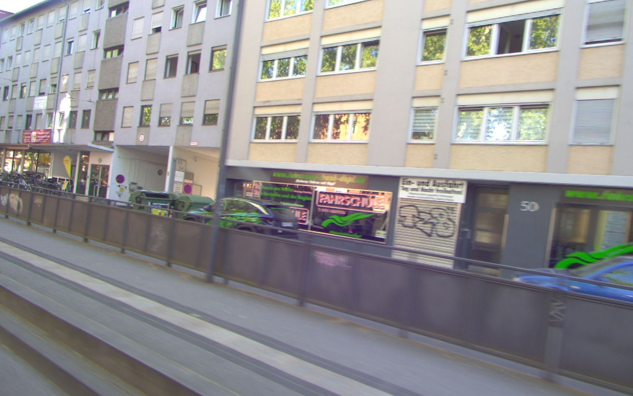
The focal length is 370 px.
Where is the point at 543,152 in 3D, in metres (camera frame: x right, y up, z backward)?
(7.01, 1.36, -11.21)

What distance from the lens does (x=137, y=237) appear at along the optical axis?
277 inches

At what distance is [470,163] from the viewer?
12.4 meters

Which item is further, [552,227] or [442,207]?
[442,207]

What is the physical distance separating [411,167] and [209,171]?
47.7 feet

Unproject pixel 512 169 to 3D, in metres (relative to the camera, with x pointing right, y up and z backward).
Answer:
(6.27, 0.88, -11.62)

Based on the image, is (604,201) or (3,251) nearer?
(3,251)

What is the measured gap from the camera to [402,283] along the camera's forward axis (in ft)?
13.4

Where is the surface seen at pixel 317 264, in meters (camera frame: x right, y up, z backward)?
(0.02, -0.82, -4.75)

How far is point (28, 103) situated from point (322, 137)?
1187 inches

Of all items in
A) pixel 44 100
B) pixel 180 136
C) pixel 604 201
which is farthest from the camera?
pixel 44 100

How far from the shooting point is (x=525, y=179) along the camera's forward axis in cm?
1125

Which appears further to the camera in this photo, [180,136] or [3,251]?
[180,136]

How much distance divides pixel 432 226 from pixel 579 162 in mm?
4750

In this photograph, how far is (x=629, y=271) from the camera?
6.14 metres

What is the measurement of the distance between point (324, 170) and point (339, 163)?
684 millimetres

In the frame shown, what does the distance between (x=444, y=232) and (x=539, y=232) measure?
294 cm

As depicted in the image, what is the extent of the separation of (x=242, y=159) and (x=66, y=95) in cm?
2007

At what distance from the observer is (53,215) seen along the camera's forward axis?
8924mm

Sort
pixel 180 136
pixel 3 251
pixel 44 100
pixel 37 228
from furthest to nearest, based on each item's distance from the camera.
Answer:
pixel 44 100, pixel 180 136, pixel 37 228, pixel 3 251

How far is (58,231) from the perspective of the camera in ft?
29.0

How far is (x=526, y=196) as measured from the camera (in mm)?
11362

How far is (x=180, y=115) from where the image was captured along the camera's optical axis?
70.7 ft
